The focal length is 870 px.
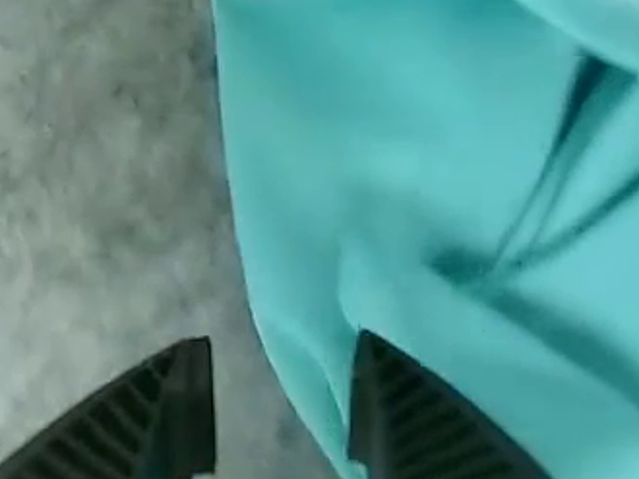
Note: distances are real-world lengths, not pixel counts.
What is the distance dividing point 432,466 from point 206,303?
106mm

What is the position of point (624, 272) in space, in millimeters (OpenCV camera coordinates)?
(54, 6, 161)

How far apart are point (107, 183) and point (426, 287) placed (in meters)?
0.09

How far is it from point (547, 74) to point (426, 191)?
1.23 inches

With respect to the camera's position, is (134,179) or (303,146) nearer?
(303,146)

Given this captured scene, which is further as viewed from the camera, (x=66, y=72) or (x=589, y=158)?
(x=66, y=72)

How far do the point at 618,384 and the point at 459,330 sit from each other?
0.03m

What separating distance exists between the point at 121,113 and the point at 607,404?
122 mm

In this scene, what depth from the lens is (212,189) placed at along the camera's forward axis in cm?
20.0

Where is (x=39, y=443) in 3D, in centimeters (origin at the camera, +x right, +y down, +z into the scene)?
(-3.4, 2.5, 10.5)

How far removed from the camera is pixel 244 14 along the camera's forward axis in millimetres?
181

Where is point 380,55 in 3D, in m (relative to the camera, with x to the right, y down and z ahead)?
(0.012, -0.037, 0.177)

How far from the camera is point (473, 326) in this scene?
6.08 inches

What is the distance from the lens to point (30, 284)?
0.681ft

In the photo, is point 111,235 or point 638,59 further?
point 111,235

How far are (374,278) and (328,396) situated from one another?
35 millimetres

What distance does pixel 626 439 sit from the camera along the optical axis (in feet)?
0.48

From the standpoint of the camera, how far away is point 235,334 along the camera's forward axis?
0.20 meters

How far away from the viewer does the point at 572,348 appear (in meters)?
0.16

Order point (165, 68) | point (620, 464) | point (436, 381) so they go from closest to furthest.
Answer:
1. point (436, 381)
2. point (620, 464)
3. point (165, 68)

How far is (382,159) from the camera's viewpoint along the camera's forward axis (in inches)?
6.91

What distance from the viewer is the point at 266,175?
18.1 centimetres

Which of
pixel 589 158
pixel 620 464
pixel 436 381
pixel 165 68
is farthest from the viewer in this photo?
pixel 165 68
